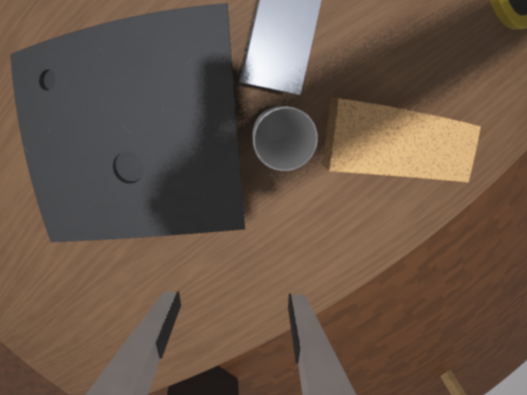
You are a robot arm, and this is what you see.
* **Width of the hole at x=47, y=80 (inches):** 0.8 inches
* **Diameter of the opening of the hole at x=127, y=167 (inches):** 1.1 inches
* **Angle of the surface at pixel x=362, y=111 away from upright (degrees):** 90°
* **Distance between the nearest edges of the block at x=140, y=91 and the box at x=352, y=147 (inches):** 3.4 inches
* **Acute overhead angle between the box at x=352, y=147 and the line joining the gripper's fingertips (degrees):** 4°
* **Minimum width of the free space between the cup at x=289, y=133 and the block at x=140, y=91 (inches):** 0.5 inches
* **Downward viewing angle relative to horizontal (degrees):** 68°
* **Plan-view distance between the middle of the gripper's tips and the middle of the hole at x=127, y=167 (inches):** 3.6 inches
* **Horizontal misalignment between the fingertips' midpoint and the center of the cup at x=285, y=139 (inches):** 2.4 inches
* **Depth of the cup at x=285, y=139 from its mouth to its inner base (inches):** 2.8 inches
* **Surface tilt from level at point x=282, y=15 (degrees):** 0°
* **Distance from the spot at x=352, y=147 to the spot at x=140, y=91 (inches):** 7.9 inches
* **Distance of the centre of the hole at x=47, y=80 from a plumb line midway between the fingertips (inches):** 7.7 inches
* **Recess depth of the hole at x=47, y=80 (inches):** 0.3 inches
